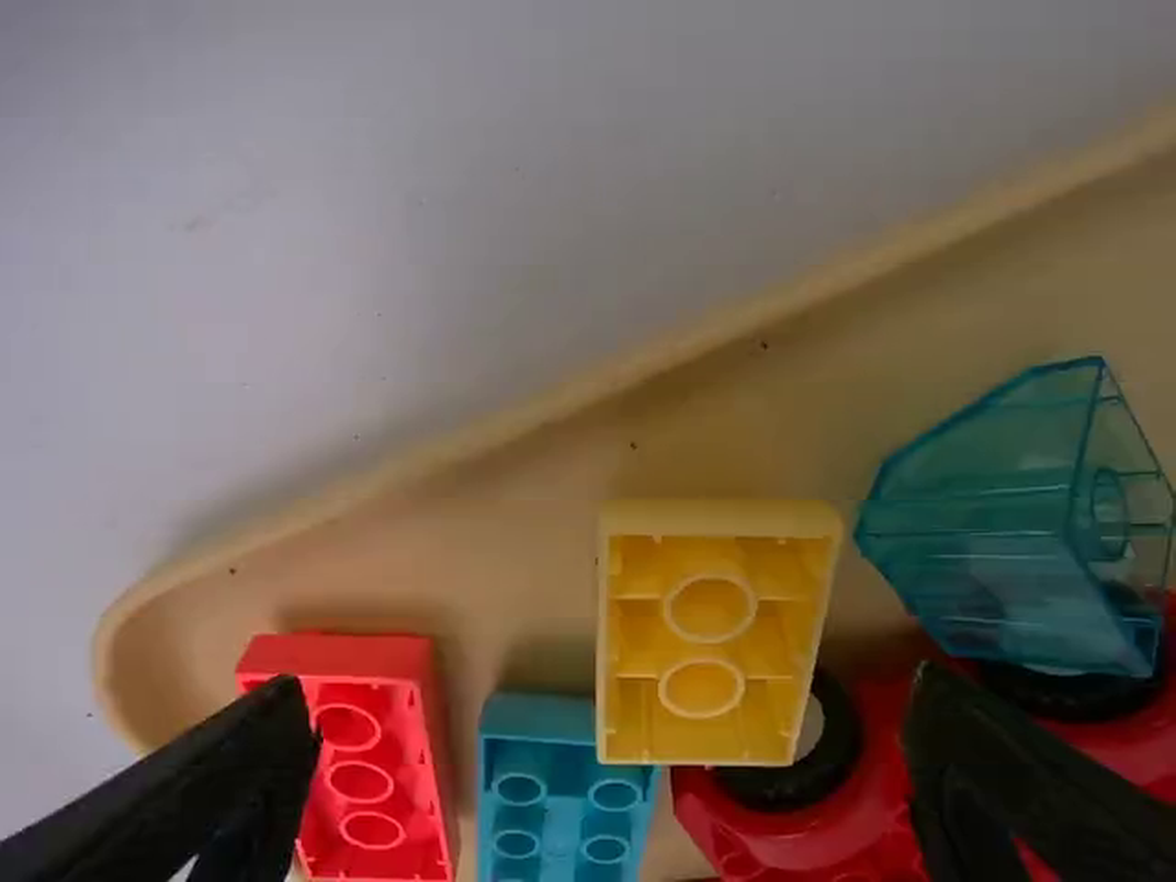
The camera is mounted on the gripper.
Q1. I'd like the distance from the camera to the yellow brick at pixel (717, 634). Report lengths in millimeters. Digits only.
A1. 105

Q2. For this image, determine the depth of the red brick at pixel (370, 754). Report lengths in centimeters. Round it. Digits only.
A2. 14

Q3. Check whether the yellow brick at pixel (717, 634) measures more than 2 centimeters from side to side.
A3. Yes.

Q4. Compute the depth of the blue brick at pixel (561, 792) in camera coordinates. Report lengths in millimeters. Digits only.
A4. 128

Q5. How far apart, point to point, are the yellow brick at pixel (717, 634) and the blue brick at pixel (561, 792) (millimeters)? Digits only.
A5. 48

